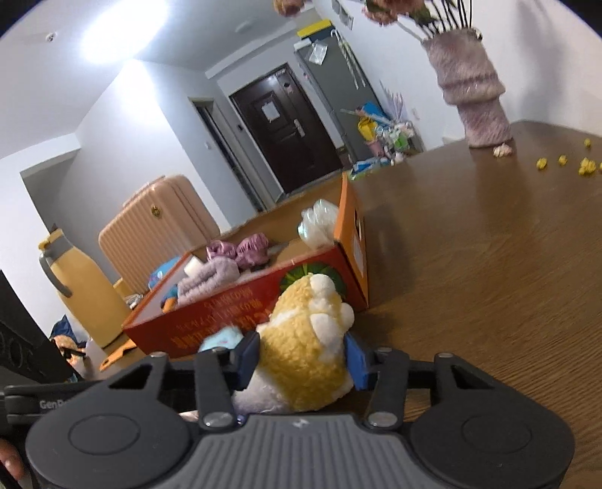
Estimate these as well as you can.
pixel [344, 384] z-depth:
12.8 centimeters
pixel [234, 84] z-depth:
391.1 centimeters
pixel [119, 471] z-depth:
3.2 centimeters
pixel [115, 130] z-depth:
239.4 centimeters
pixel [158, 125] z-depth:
236.5 centimeters
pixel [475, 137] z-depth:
42.2 centimeters
